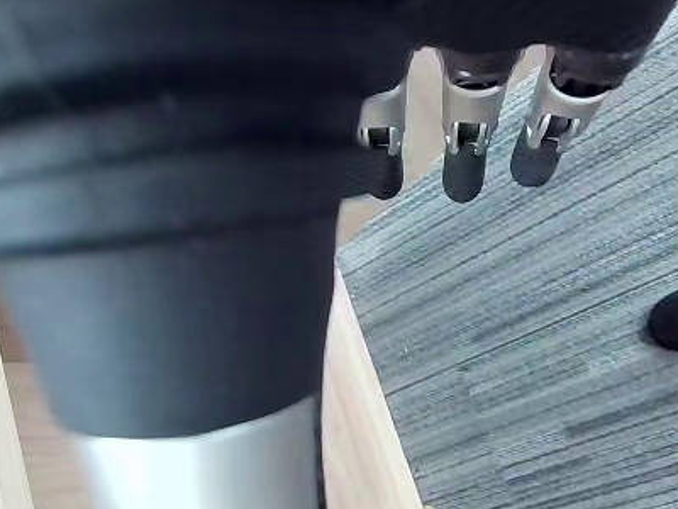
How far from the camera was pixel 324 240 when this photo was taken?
66 millimetres

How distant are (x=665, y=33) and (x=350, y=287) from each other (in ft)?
1.550

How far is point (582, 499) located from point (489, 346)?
198mm

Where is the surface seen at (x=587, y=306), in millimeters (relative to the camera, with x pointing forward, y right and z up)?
(541, 277, -57)

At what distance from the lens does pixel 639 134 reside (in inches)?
21.25

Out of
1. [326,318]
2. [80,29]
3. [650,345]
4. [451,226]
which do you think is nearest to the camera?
[80,29]

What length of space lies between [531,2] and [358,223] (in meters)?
0.649

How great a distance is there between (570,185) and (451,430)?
0.325 meters

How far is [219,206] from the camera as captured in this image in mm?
56

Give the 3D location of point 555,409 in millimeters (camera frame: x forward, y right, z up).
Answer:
(542, 246, -176)

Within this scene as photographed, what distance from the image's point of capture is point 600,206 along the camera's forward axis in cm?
55.0

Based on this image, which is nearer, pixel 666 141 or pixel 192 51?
pixel 192 51

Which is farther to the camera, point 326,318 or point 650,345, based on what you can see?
point 650,345

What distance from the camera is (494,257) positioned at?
24.04 inches

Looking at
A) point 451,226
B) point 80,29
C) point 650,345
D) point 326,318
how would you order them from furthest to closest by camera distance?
point 451,226
point 650,345
point 326,318
point 80,29

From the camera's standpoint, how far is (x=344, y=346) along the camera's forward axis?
655mm

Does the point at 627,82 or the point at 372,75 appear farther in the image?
the point at 627,82

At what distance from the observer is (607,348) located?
1.715 ft

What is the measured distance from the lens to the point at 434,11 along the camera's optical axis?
7.3 centimetres

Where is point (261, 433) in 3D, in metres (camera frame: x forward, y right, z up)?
(0.062, -0.010, -0.022)

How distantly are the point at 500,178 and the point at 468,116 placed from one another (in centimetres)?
49.4

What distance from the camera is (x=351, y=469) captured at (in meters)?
0.610

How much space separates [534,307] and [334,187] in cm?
56.2
